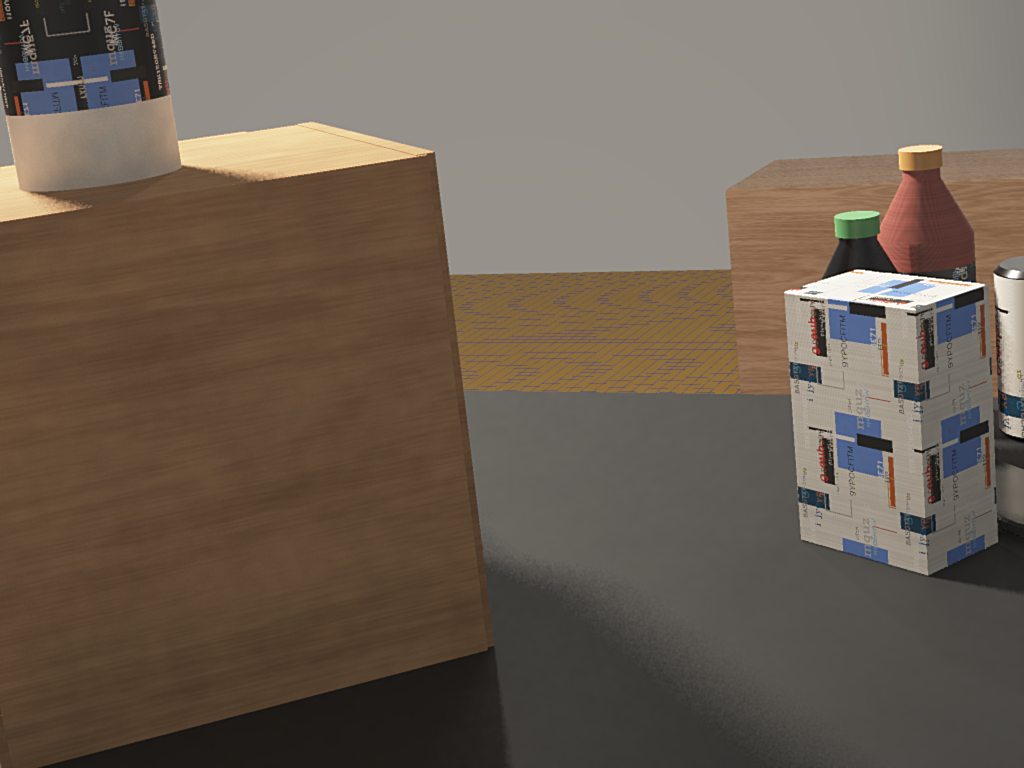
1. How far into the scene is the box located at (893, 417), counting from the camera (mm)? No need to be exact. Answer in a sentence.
The box located at (893, 417) has a depth from the camera of 955 mm.
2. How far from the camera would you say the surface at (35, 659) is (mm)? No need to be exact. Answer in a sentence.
Looking through the camera, the surface at (35, 659) is about 840 mm away.
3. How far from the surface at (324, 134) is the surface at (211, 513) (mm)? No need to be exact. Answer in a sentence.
The surface at (211, 513) and the surface at (324, 134) sit about 269 mm from each other.
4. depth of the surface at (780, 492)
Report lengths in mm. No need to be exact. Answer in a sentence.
In this image, the depth of the surface at (780, 492) is roughly 1129 mm.
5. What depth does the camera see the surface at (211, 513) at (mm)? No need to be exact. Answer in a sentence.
The surface at (211, 513) sits 858 mm from the camera.
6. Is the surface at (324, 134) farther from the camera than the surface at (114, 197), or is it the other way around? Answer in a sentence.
Between the surface at (324, 134) and the surface at (114, 197), the greater distance from the camera belongs to the surface at (324, 134).
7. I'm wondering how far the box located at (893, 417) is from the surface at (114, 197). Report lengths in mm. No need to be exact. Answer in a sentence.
The box located at (893, 417) lies at a distance from the surface at (114, 197) of about 445 mm.
